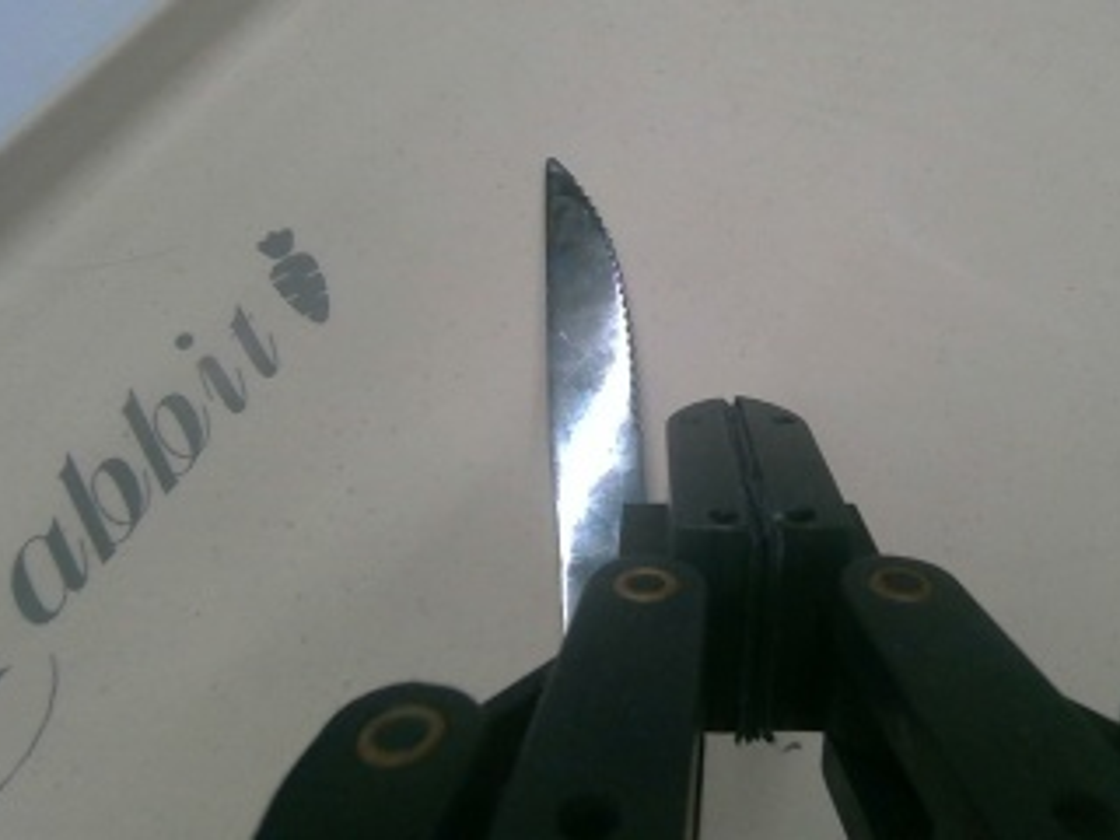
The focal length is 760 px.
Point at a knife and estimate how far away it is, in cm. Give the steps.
Pixel: (593, 365)
Endpoints: (551, 392), (634, 386)
Apparent size = sqrt((634 - 551)**2 + (392 - 386)**2) = 83 px
Real size ~ 1.5 cm
Depth = focal length * real size / apparent size = 760 * 1.5 / 83 = 13.7 cm
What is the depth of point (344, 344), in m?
0.132
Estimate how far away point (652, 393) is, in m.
0.133
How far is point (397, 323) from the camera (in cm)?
13.3
